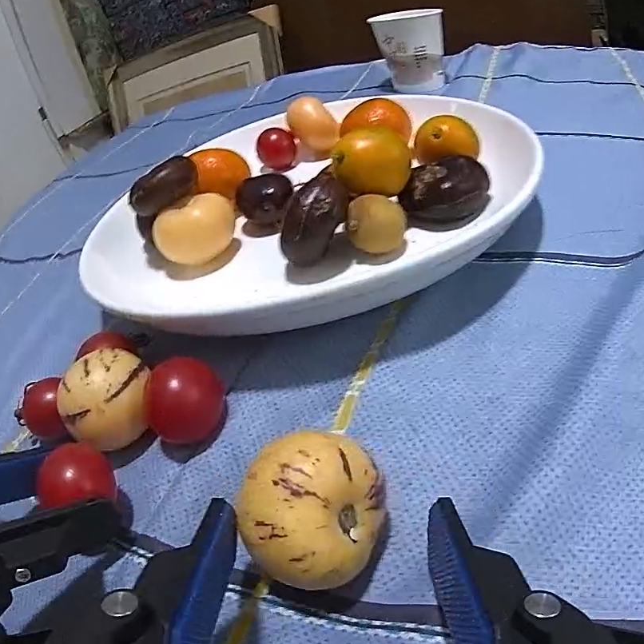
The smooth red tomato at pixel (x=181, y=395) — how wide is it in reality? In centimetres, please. 2.9 cm.
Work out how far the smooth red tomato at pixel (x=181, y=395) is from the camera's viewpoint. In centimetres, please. 16.6 cm.
